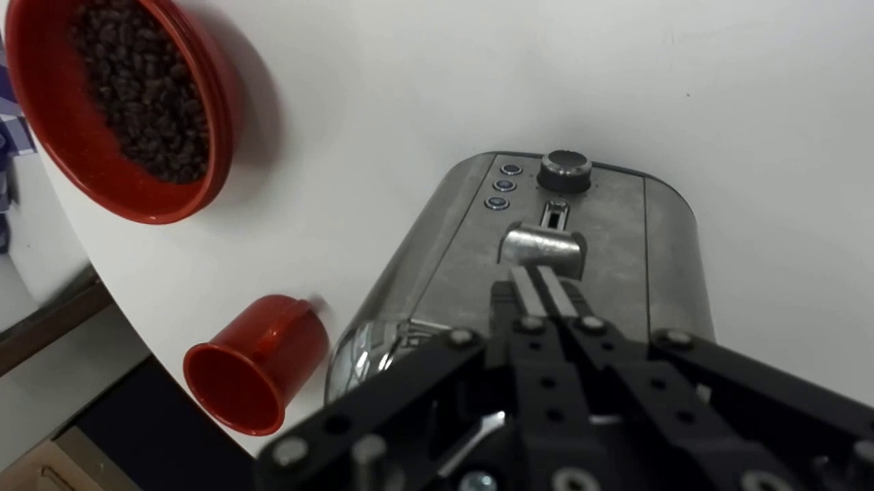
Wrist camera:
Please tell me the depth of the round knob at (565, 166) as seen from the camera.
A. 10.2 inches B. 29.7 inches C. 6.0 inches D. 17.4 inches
A. 10.2 inches
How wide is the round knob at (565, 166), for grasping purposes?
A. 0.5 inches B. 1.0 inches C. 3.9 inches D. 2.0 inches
B. 1.0 inches
